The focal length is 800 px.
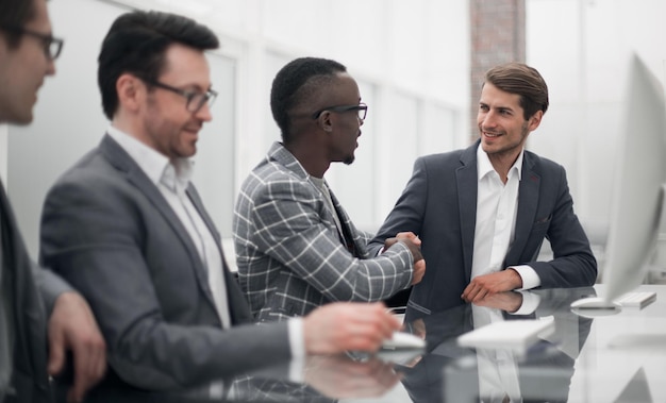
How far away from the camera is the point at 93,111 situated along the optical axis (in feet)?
13.0

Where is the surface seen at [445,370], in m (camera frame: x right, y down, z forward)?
(0.16, 0.25, 1.17)

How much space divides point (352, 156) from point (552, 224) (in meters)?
0.97

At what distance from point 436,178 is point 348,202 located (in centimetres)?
419

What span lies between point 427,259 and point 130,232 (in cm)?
161

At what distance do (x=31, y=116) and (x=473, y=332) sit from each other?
85cm

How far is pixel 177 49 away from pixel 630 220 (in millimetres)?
821

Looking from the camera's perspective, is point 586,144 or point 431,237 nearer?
point 431,237

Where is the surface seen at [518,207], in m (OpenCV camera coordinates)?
(0.63, 0.02, 2.70)

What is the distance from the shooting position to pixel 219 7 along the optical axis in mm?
4941

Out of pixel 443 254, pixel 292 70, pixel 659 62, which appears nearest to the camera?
pixel 292 70

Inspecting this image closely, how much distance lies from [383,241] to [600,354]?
45.8 inches

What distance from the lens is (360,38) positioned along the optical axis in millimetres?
6969

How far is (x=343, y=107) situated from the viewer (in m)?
2.10

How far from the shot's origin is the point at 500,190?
2746mm

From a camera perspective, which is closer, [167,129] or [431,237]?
[167,129]

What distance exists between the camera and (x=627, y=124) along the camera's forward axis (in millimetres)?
1197

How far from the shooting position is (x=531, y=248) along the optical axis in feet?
8.97

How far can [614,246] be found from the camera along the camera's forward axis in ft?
4.04

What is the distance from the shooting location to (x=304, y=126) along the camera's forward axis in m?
2.09

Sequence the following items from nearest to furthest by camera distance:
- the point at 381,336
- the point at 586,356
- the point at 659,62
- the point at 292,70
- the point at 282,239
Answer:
the point at 381,336 → the point at 586,356 → the point at 282,239 → the point at 292,70 → the point at 659,62

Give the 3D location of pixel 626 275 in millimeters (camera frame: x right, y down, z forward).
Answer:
(501, 127, 1367)

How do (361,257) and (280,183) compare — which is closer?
(280,183)
